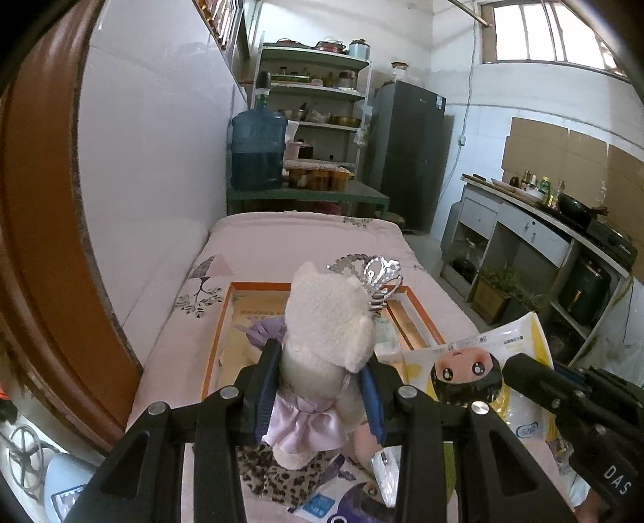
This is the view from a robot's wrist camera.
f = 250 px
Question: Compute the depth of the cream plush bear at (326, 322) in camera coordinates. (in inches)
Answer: Approximately 3.7 inches.

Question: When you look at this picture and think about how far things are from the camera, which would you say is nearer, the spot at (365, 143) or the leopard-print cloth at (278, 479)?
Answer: The leopard-print cloth at (278, 479).

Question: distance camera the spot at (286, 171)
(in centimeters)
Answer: Approximately 113.6 centimeters.

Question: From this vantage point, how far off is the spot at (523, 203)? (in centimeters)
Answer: Approximately 87.6 centimeters.

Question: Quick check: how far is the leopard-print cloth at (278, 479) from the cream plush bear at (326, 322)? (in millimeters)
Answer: Approximately 160 millimeters.

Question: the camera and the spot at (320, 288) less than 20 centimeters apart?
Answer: Yes.

